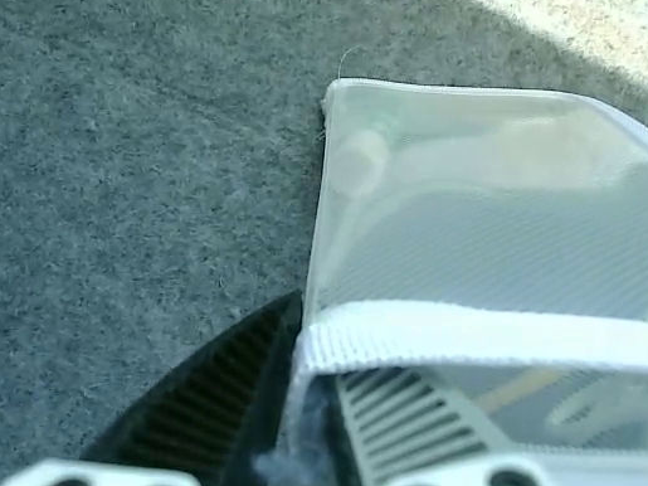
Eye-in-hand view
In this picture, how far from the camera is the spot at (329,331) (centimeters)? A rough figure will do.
About 11cm.
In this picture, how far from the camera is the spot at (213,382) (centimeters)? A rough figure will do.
About 10cm.
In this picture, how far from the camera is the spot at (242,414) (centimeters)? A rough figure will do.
About 10cm.
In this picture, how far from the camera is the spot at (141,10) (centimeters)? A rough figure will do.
About 29cm.
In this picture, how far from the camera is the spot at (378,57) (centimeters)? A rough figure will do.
About 29cm.
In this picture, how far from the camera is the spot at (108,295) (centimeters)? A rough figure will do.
About 28cm.
